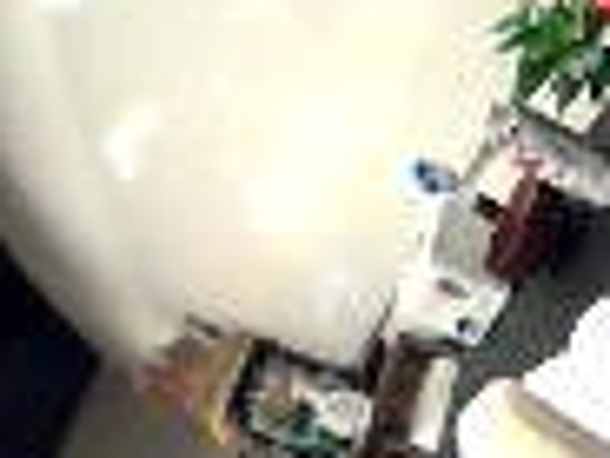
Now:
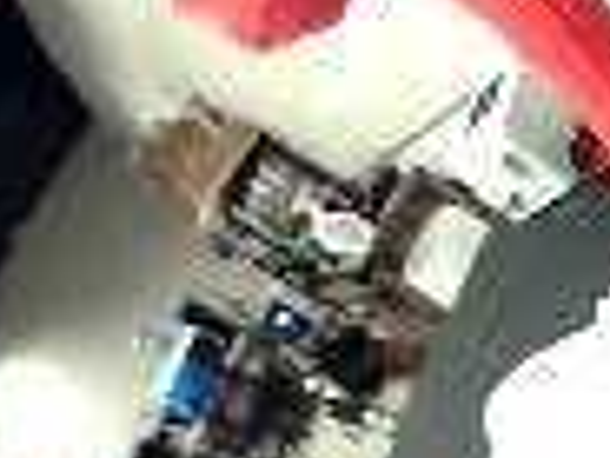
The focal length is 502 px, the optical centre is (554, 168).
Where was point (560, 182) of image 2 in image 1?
[496, 293]
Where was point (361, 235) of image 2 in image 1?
[361, 409]
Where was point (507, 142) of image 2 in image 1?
[436, 268]
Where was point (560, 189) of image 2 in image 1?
[499, 301]
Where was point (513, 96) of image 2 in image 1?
[437, 227]
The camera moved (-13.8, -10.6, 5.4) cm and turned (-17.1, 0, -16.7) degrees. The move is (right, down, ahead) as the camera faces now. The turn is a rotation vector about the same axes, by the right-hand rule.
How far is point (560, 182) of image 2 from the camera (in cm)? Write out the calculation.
Match in image 1: (496, 293)
Lens distortion: small
Without the rotation = (496, 293) rotated by (17.1, 0, 16.7) degrees = (486, 121)
Shift in x = 486 - 560 = -74 px
Pixels from centre = 486 - 554 = -68 px
Depth = (focal length · move right - pixels from centre · move ahead) / shift = (502 · (-13.8) - (-68) · 5.4) / (-74) = (-6927.6 - (-367.2)) / (-74) = -6560.4 / (-74) = 88.7 cm
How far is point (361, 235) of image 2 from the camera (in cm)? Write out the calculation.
Match in image 1: (361, 409)
Lens distortion: too large to triangulate
Depth by eye ≈ 155.8 cm
